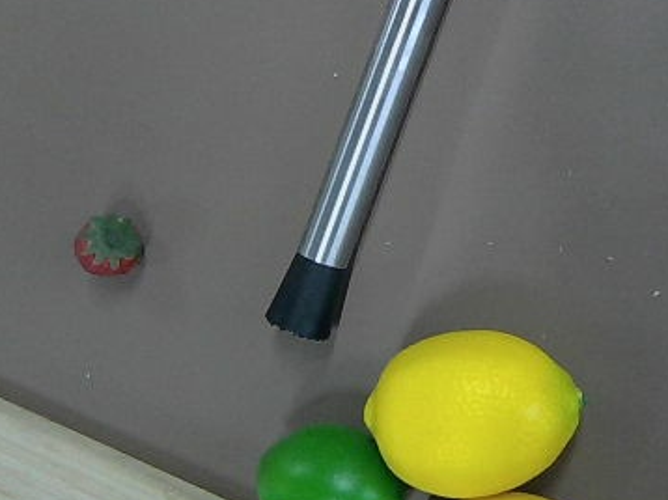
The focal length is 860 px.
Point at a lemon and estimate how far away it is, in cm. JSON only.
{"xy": [469, 413], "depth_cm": 34.0}
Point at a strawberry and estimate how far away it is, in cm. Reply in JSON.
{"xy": [109, 249], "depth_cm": 43.4}
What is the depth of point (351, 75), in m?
0.43
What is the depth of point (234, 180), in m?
0.44
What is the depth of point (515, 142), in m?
0.40
